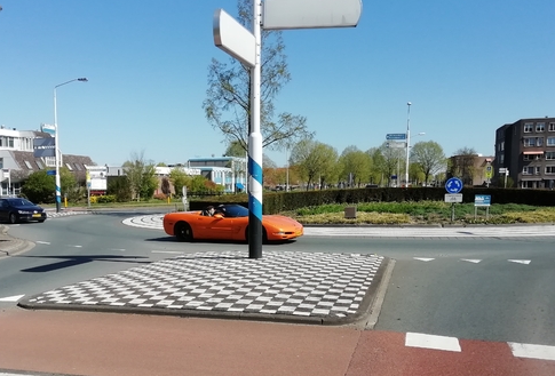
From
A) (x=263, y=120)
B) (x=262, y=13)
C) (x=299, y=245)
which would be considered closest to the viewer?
(x=262, y=13)

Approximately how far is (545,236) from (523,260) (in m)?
6.90

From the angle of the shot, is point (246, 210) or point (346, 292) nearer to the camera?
point (346, 292)

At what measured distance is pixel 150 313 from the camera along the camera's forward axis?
682cm

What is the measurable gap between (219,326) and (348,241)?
10.7m

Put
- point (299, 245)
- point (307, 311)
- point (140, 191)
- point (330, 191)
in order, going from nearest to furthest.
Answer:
point (307, 311) < point (299, 245) < point (330, 191) < point (140, 191)

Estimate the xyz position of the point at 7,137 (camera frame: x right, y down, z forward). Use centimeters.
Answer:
(-3291, -615, 6003)

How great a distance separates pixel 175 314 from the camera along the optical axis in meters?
6.72

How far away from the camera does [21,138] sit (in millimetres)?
62174

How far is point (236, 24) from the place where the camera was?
8.86m

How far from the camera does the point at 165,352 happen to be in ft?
17.1

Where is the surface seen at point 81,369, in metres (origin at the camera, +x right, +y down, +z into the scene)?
(-1.89, 1.76, 4.71)

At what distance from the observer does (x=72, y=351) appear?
5282mm

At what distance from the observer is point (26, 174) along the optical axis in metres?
55.8

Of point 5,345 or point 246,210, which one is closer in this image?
point 5,345

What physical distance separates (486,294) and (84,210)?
3765 centimetres

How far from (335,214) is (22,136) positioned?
5162 centimetres

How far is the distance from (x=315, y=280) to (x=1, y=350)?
487 centimetres

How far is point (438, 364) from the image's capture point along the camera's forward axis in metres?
4.98

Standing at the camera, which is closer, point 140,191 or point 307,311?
point 307,311

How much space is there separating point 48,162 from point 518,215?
5965cm

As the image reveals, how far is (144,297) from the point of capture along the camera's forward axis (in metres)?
7.52

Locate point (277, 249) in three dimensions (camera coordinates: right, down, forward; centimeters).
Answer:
(-1, 174, 1414)
